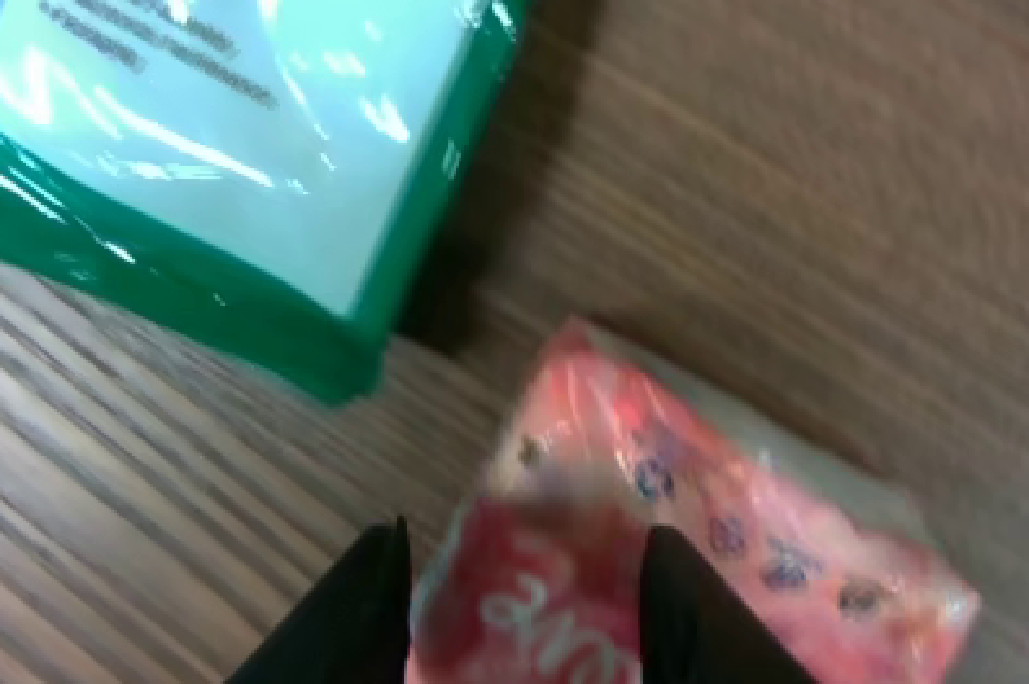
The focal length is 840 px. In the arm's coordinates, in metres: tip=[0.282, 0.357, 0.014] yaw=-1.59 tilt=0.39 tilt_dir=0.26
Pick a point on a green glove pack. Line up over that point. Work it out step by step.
Green glove pack: pixel (112, 22)
Going straight down, the gripper lands at: (521, 566)
Gap right in the picture ≈ -0.053 m
Gap up in the picture ≈ 0.063 m
Picture right, in the arm's axes = (cos(yaw), sin(yaw)) = (cos(-1.59), sin(-1.59)) = (-0.019, -1.000)
Picture up, in the arm's axes = (-sin(yaw), cos(yaw)) = (1.000, -0.019)
Move = gap right × picture right + gap up × picture up = -0.053 × (-0.019, -1.000) + 0.063 × (1.000, -0.019) = (0.064, 0.052) m
Goal = tip + move = (0.282, 0.357) + (0.064, 0.052) = (0.346, 0.409) m
Length of the move = √(0.064² + 0.052²) = 0.082 m
Lined up before moving (within 0.02 m)? 0.082 ≥ 0.02, so no
